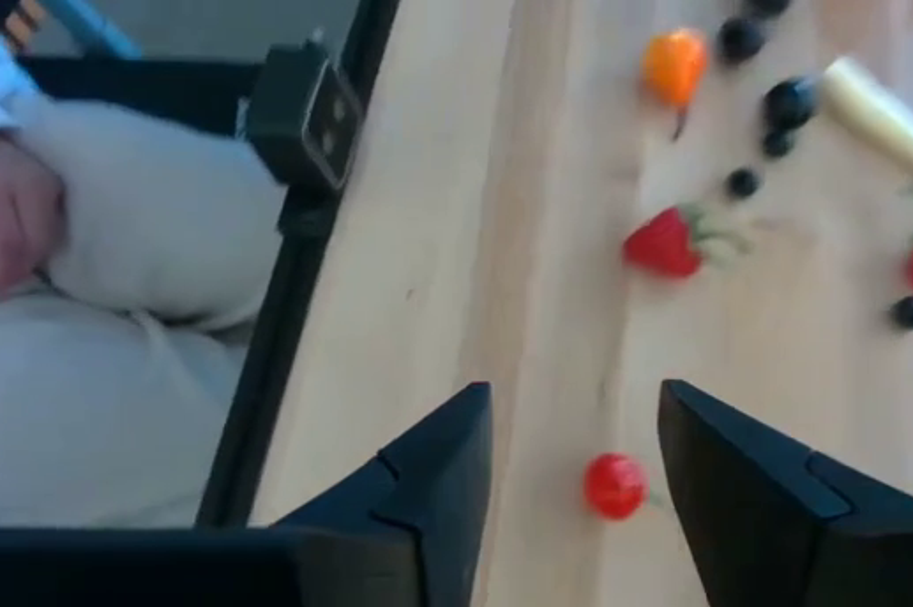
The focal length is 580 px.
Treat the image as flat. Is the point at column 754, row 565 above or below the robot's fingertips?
below
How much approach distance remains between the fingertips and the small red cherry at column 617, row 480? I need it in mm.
86mm
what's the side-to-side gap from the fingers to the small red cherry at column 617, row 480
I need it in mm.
22mm to the right
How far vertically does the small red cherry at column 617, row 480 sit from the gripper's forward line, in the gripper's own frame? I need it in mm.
80mm down
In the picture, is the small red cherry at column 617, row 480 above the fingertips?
no
